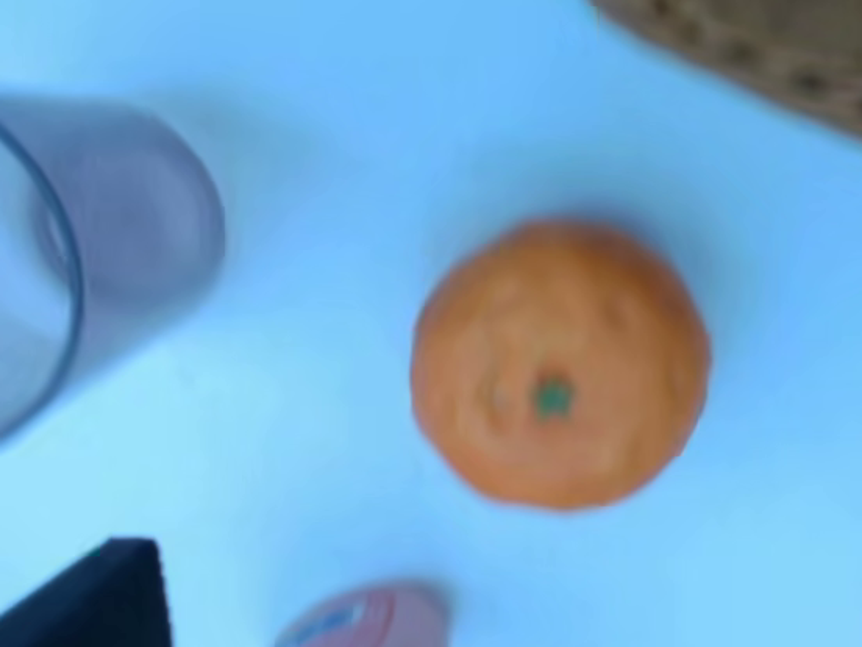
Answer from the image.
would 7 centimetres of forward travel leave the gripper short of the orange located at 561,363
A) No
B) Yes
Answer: B
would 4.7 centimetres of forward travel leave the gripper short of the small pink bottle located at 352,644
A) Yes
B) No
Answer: A
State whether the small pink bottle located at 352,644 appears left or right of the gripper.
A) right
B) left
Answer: B
